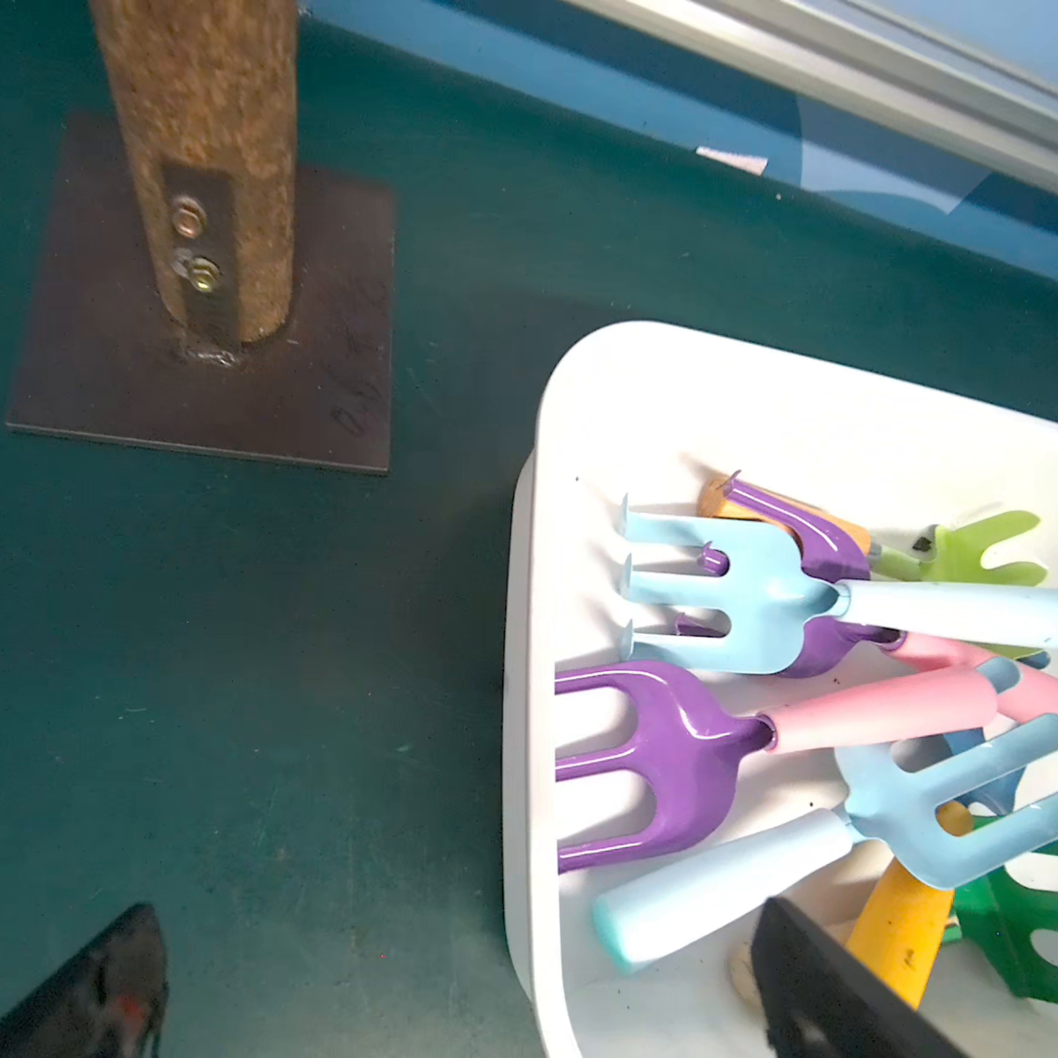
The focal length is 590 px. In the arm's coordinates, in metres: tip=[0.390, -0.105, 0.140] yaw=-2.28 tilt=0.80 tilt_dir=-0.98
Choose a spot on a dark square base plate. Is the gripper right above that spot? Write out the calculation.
Dark square base plate: pixel (82, 385)
Spot straight below the gripper: (368, 812)
Error right in the picture ~ -0.114 m
Error up in the picture ~ 0.146 m
Picture right, in the arm's axes = (cos(yaw), sin(yaw)) = (cos(-2.28), sin(-2.28)) = (-0.651, -0.759)
Picture up, in the arm's axes = (-sin(yaw), cos(yaw)) = (0.759, -0.651)
Move = error right * picture right + error up * picture up = -0.114 * (-0.651, -0.759) + 0.146 * (0.759, -0.651) = (0.185, -0.009) m
New position = tip + move = (0.390, -0.105) + (0.185, -0.009) = (0.575, -0.114) m
Distance to move = sqrt(0.185**2 + (-0.009)**2) = 0.185 m
Lined up (within 0.02 m)? 0.185 >= 0.02, so no
